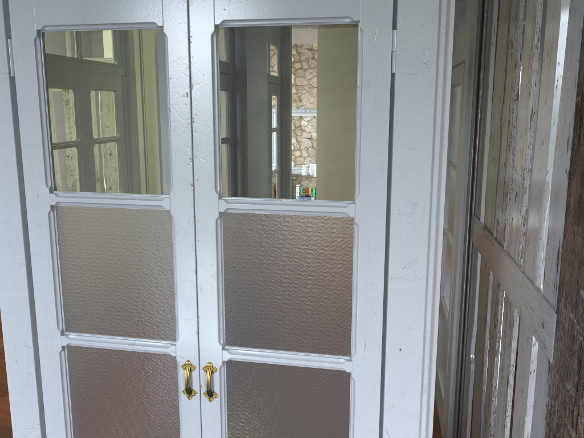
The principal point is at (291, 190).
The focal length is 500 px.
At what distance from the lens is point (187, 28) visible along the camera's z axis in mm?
1290

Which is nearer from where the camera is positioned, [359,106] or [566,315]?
[566,315]

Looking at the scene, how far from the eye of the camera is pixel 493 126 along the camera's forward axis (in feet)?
6.20

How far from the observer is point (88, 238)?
1457 millimetres

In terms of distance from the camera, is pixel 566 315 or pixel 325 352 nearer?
pixel 566 315

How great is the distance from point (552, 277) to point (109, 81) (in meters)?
1.23

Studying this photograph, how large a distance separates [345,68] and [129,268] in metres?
0.82

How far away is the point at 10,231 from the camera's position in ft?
4.82

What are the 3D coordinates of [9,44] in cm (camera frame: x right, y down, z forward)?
(-77, -40, 138)

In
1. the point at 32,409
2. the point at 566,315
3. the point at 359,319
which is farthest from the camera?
the point at 32,409

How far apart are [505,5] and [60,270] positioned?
1.70 metres

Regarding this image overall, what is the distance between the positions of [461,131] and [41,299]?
6.54ft

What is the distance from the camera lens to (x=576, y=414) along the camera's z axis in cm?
101

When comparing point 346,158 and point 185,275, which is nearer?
point 346,158

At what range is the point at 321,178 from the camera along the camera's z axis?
1.31 m

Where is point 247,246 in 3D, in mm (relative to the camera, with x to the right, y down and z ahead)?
(-122, 151, 1375)

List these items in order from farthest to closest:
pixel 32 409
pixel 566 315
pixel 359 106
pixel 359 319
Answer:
pixel 32 409, pixel 359 319, pixel 359 106, pixel 566 315

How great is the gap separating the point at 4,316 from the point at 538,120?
5.36ft

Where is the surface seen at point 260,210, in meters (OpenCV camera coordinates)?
(-0.08, 0.05, 1.34)

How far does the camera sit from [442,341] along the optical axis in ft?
10.3

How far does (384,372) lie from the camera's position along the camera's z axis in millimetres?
1371

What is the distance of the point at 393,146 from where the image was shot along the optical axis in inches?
48.7

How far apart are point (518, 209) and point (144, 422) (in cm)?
130
